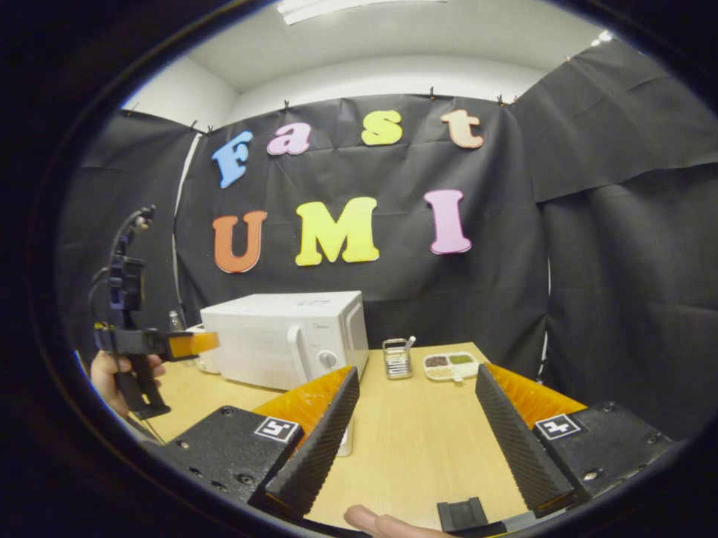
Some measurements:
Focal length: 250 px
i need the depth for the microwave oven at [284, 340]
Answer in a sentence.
The range from the camera to the microwave oven at [284, 340] is 526 mm.
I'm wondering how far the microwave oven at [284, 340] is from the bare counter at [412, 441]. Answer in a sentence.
The distance of the bare counter at [412, 441] from the microwave oven at [284, 340] is about 370 mm.
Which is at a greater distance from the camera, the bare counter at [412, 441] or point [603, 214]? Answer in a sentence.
Of the bare counter at [412, 441] and point [603, 214], the more remote from the camera is point [603, 214].
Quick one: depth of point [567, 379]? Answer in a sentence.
The image puts point [567, 379] at a depth of 576 mm.
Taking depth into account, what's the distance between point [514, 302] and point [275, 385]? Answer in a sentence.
In the real scene, point [514, 302] and point [275, 385] are separated by 930 mm, point to point.
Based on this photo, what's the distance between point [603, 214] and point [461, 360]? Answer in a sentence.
The distance of point [603, 214] from point [461, 360] is about 732 mm.
